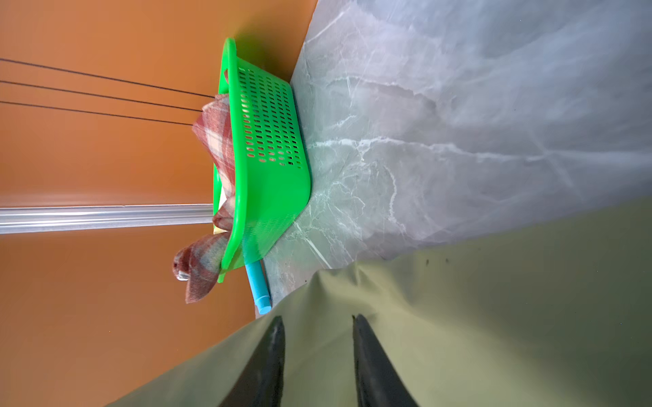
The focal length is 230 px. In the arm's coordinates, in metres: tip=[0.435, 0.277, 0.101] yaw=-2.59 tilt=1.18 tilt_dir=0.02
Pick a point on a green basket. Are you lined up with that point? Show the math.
Green basket: at (272, 158)
Going straight down, the gripper lands at: (450, 291)
Error right in the picture ≈ -0.166 m
Error up in the picture ≈ 0.095 m
Picture right, in the arm's axes = (cos(yaw), sin(yaw)) = (cos(-2.59), sin(-2.59)) = (-0.852, -0.524)
Picture up, in the arm's axes = (-sin(yaw), cos(yaw)) = (0.524, -0.852)
Move = error right · picture right + error up · picture up = -0.166 · (-0.852, -0.524) + 0.095 · (0.524, -0.852) = (0.191, 0.006) m
Goal = tip + move = (0.435, 0.277) + (0.191, 0.006) = (0.626, 0.283) m
Length of the move = √(0.191² + 0.006²) = 0.191 m
Lined up (within 0.02 m)? 0.191 ≥ 0.02, so no
